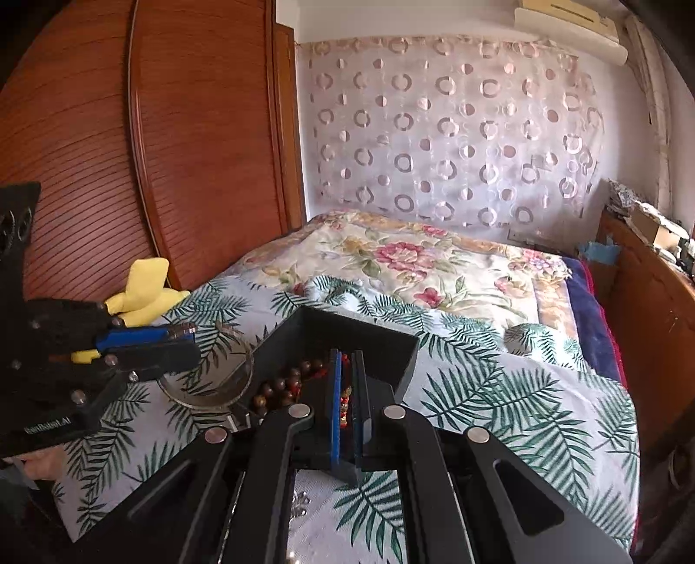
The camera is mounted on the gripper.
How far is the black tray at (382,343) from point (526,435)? ~17.1 cm
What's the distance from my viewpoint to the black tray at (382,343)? It's 24.1 cm away.
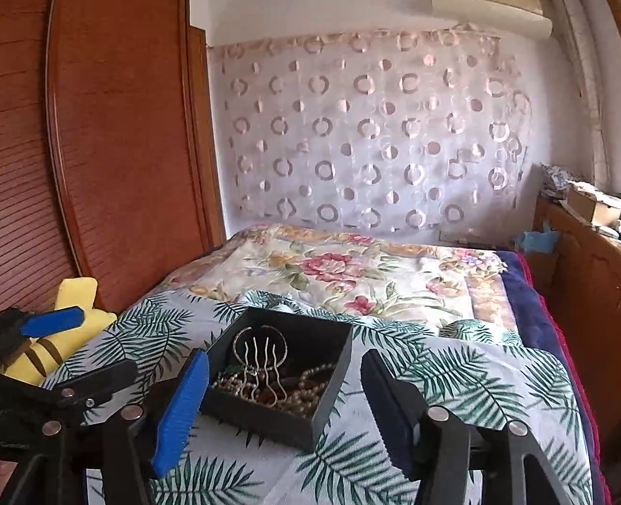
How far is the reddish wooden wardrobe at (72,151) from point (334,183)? ~171.4 cm
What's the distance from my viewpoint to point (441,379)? It's 28.3 cm away.
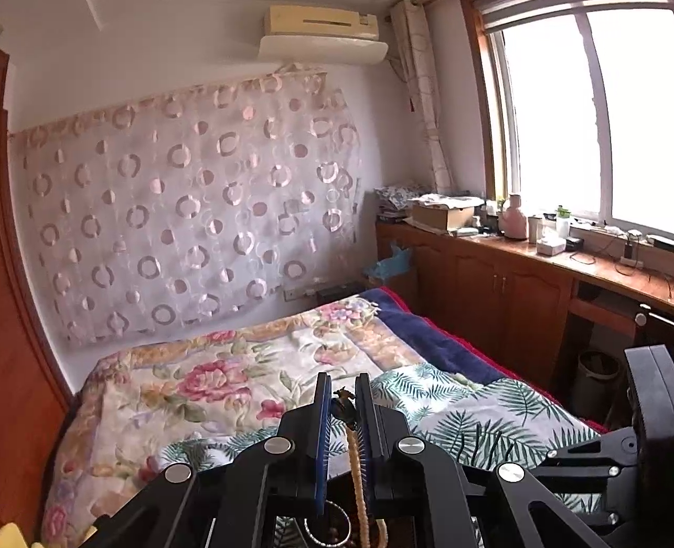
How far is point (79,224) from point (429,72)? ~247.6 cm
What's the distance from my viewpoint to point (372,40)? It's 183.0 cm away.
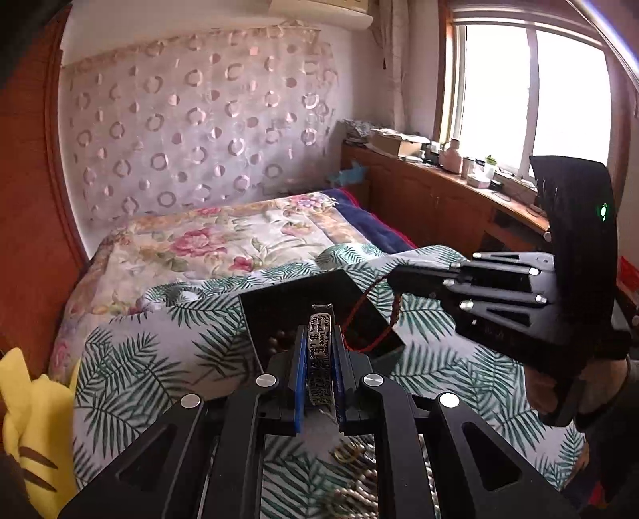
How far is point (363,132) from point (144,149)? ~180.5 cm
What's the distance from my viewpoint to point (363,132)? It's 185.1 cm away.
